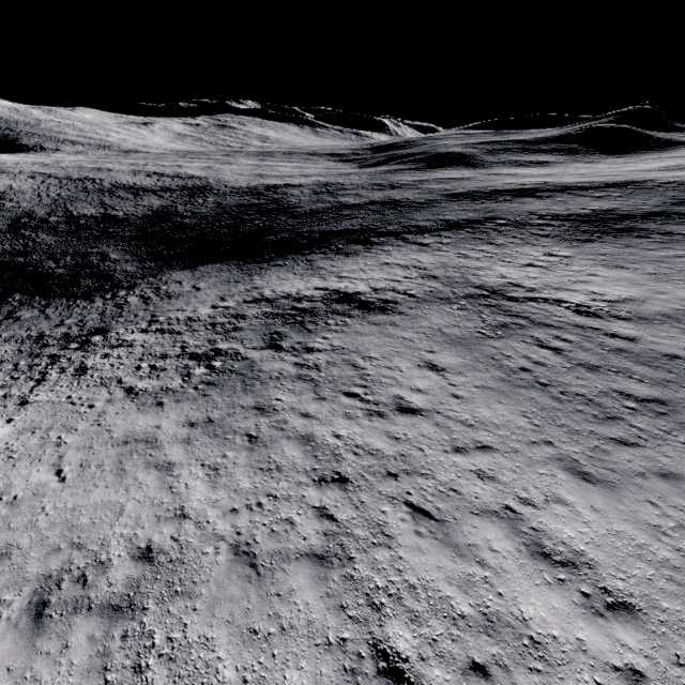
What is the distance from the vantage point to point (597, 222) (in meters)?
31.1

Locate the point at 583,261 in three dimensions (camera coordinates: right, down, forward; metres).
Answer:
(16.55, -5.54, 23.48)

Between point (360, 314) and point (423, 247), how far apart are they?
14557mm

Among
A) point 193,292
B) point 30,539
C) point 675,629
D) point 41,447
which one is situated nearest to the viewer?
point 675,629

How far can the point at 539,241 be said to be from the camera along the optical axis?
94.5ft

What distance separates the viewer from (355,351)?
16141 millimetres

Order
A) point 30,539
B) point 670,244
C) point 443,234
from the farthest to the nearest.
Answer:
point 443,234, point 670,244, point 30,539

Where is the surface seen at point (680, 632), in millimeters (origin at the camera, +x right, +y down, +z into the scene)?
(5461, 4682, 5539)

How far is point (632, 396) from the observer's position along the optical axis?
10.9 meters

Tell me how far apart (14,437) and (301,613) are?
14171mm

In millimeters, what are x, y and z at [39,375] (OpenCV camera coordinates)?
(-17733, 1908, 20016)

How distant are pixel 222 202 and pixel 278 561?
220 ft

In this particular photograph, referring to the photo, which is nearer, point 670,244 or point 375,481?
point 375,481

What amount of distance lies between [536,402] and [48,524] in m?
14.5

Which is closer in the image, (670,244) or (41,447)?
(41,447)

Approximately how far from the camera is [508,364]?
1343 centimetres

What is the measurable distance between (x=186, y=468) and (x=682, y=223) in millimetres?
39510

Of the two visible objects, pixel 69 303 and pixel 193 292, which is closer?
pixel 193 292

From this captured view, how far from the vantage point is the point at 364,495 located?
28.4ft

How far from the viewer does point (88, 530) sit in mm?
8656

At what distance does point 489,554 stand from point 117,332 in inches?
1087

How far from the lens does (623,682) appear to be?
5.07m

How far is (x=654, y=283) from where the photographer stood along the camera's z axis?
19.1m
